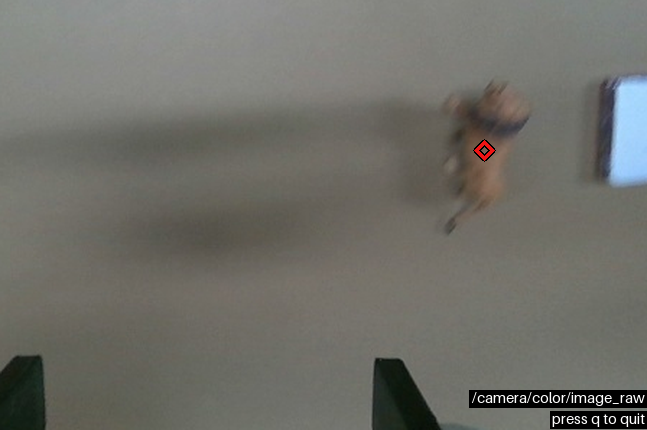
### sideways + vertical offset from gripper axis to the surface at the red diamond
Right by 184 millimetres / up by 47 millimetres.

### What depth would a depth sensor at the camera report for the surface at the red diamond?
407 millimetres.

